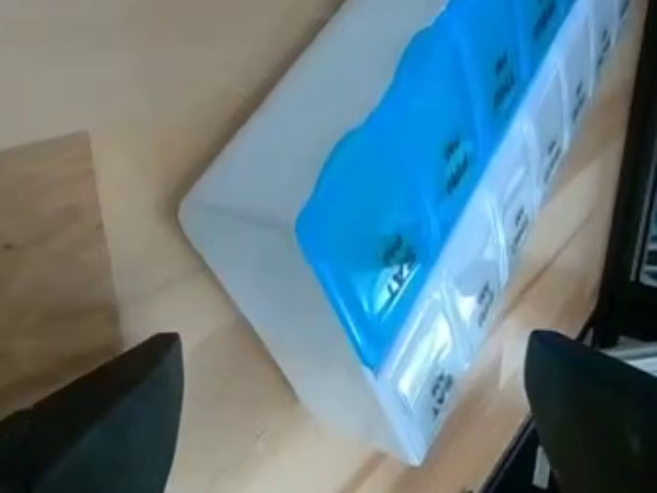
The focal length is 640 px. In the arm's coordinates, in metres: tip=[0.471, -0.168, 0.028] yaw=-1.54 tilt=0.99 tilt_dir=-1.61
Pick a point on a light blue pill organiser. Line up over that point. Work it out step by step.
Light blue pill organiser: pixel (362, 204)
Where the gripper would land: (301, 338)
Error right in the picture: about 0.010 m
Error up in the picture: about 0.024 m
Picture right, in the arm's axes = (cos(yaw), sin(yaw)) = (cos(-1.54), sin(-1.54)) = (0.031, -1.000)
Picture up, in the arm's axes = (-sin(yaw), cos(yaw)) = (1.000, 0.031)
Move = error right * picture right + error up * picture up = 0.010 * (0.031, -1.000) + 0.024 * (1.000, 0.031) = (0.024, -0.009) m
Goal = tip + move = (0.471, -0.168) + (0.024, -0.009) = (0.495, -0.177) m
Length of the move = sqrt(0.024^2 + (-0.009)^2) = 0.026 m
Lined up before moving (within 0.02 m)? 0.026 >= 0.02, so no
